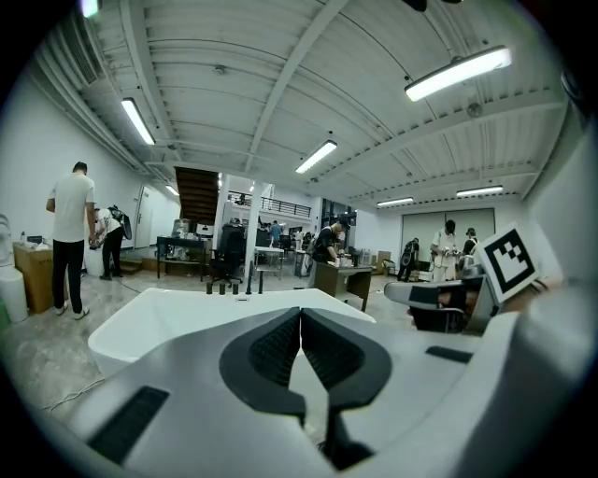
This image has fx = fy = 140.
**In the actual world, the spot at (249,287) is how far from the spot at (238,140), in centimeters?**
282.0 cm

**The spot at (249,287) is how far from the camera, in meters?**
1.087 m

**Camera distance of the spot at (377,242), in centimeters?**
575.0 cm

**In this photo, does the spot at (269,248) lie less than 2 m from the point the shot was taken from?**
nope

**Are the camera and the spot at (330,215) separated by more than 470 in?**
nope

